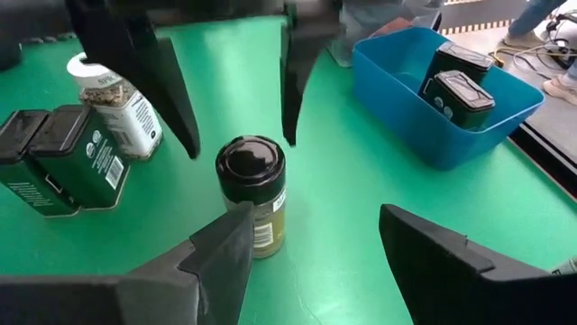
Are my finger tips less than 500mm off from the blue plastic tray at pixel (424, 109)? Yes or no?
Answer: Yes
